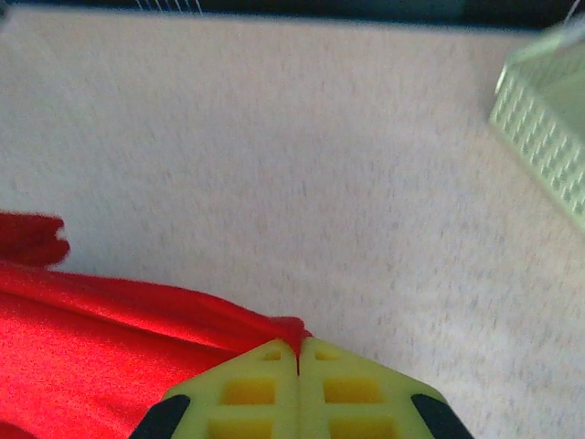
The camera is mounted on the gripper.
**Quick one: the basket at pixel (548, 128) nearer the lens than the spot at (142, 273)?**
yes

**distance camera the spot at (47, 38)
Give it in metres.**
approximately 0.578 m

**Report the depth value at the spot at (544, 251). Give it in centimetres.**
approximately 33.5 cm

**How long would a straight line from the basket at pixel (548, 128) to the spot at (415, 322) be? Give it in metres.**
approximately 0.207 m

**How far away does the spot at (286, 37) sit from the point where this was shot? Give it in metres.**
approximately 0.494 m

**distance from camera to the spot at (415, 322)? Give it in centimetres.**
approximately 32.9 cm

